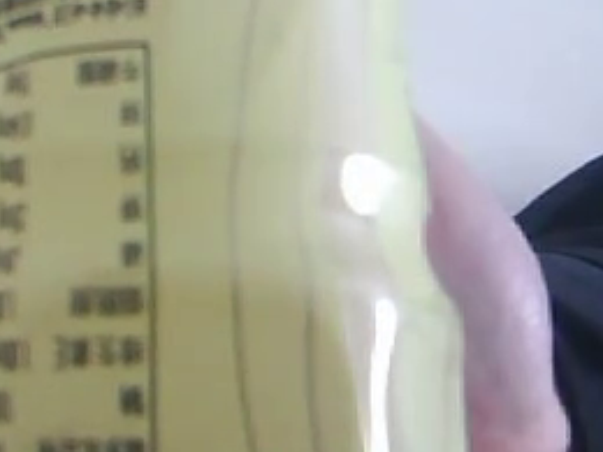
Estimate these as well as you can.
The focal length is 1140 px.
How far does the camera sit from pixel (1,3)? 8.8 centimetres.
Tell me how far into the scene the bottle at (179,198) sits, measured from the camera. 8.2 centimetres.
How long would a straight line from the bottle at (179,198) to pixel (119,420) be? 1.6 centimetres.
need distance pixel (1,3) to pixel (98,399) 3.3 centimetres.
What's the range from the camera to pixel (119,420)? 7.7 centimetres.
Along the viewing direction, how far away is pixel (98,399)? 7.7 centimetres.
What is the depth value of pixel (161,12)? 8.5 centimetres.
